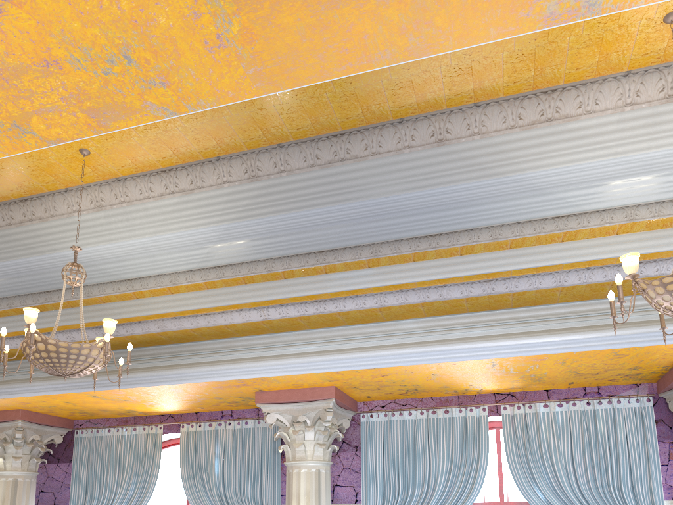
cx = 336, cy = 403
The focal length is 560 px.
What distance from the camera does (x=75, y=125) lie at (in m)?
2.19

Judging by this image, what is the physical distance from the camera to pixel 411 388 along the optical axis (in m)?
7.00

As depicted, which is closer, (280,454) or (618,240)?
(618,240)

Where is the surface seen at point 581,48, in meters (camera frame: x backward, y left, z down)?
(-3.95, -1.72, -2.50)

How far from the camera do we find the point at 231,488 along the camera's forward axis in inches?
317

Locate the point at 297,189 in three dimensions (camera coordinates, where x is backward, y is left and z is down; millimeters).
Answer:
(-5066, 352, -1933)

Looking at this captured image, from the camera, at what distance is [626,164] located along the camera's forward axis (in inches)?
176

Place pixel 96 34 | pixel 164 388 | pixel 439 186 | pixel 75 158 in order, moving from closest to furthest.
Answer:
pixel 96 34, pixel 439 186, pixel 75 158, pixel 164 388

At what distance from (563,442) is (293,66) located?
595 centimetres

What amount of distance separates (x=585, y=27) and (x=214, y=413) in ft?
21.0

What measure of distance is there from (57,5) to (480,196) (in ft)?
12.8

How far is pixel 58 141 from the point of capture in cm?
228

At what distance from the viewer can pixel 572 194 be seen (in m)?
4.77

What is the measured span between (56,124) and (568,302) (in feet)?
16.0

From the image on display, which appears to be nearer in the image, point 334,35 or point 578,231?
point 334,35

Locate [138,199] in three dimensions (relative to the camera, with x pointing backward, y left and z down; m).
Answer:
(-5.47, 1.92, -1.98)

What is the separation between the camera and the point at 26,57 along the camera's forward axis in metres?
1.86

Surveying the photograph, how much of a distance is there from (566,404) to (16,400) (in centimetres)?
712

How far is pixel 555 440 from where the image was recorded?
22.4ft

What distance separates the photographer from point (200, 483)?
8.16 m

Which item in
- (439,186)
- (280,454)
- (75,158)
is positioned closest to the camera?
(439,186)

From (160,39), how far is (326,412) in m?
5.23

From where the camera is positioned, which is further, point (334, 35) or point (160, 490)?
point (160, 490)
